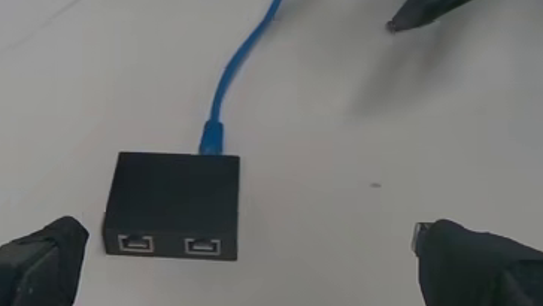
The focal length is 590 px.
1. To grasp the small black box, what opening width is needed, in millimetres? Format: JSON
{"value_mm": 54}
2. Range to the small black box, in millimetres? Format: JSON
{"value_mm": 242}
